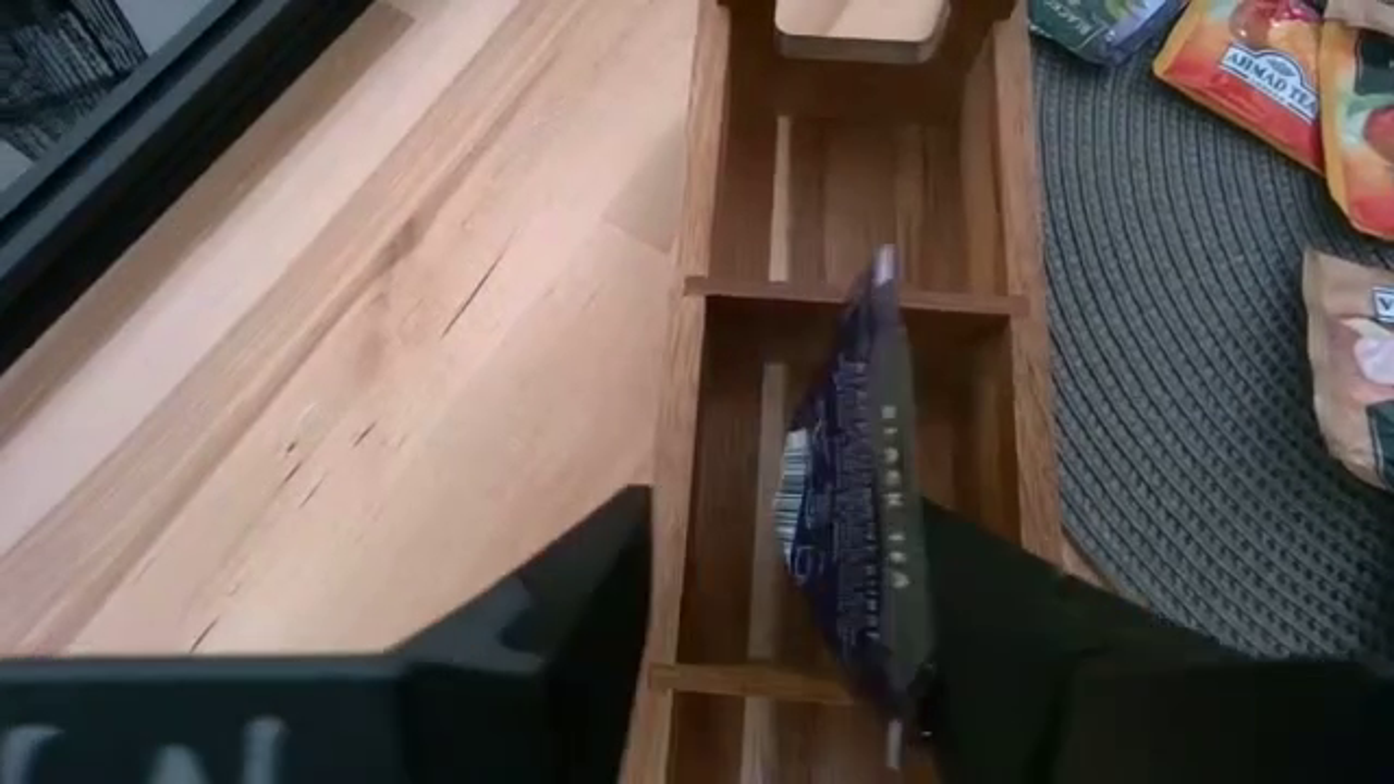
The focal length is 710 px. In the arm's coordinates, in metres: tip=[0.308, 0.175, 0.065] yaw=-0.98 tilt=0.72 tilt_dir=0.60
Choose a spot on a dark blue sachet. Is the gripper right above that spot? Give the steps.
Dark blue sachet: at (857, 499)
Spot straight below the gripper: (749, 573)
Error right in the picture ≈ 0.010 m
Error up in the picture ≈ -0.001 m
Picture right, in the arm's axes = (cos(yaw), sin(yaw)) = (cos(-0.98), sin(-0.98)) = (0.557, -0.830)
Picture up, in the arm's axes = (-sin(yaw), cos(yaw)) = (0.830, 0.557)
Move = error right × picture right + error up × picture up = 0.010 × (0.557, -0.830) + (-0.001) × (0.830, 0.557) = (0.005, -0.009) m
New position = tip + move = (0.308, 0.175) + (0.005, -0.009) = (0.313, 0.166) m
Length of the move = √(0.005² + (-0.009)²) = 0.010 m
Lined up (within 0.02 m)? 0.010 < 0.02, so yes
